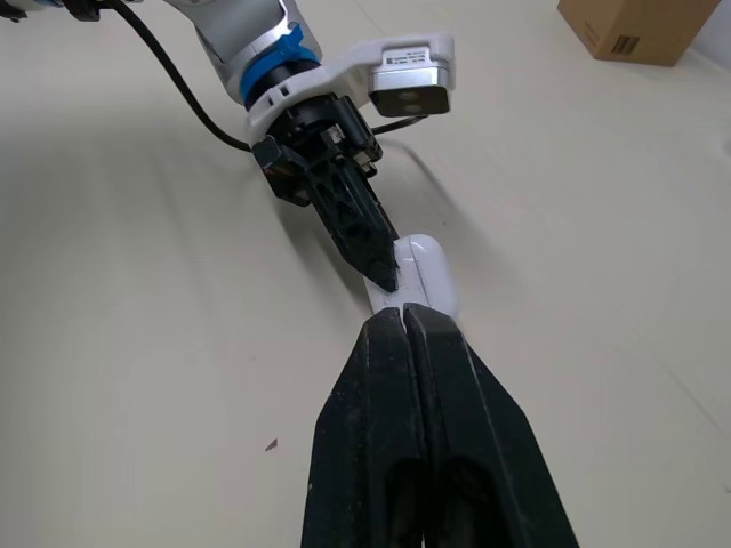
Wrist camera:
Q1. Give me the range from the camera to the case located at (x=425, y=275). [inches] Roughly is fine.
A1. Looks like 9 inches.

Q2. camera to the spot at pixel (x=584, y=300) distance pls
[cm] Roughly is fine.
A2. It's about 28 centimetres away.

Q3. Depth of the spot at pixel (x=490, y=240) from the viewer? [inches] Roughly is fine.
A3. 12 inches or so.

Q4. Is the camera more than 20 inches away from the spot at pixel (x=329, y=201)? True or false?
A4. false

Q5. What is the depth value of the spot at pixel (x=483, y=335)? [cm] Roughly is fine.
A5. The depth is 26 centimetres.

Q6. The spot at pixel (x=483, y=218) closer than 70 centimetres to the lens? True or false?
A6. true

